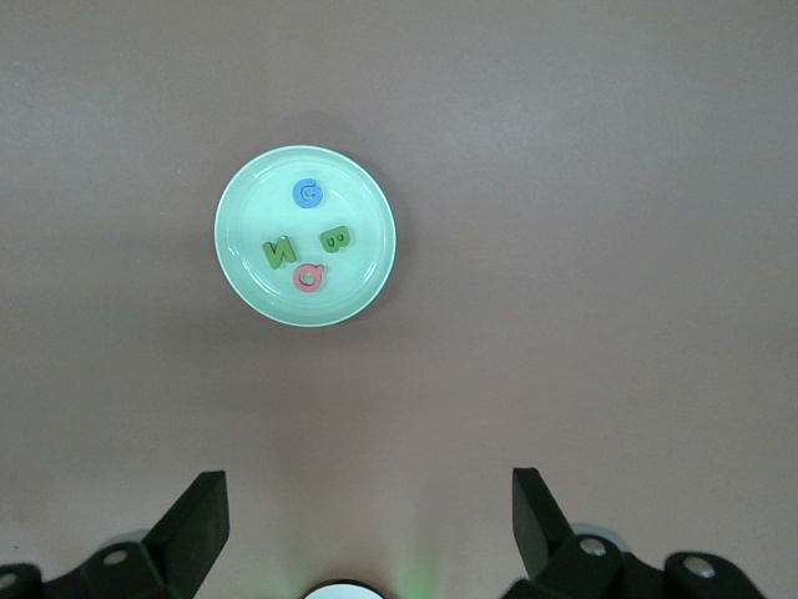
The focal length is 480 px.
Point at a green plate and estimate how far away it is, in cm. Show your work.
Position in the image: (306, 230)
Opposite edges: (304, 146), (304, 326)
Size in pixels = 326 - 146 = 180 px
Physical size ≈ 19.7 cm
Depth = focal length · physical size / size in pixels = 480 · 19.7 / 180 = 52.5 cm
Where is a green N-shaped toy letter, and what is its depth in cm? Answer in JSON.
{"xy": [278, 250], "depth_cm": 54.6}
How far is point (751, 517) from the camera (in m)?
0.636
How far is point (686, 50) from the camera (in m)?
0.498
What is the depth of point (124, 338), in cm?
58.7
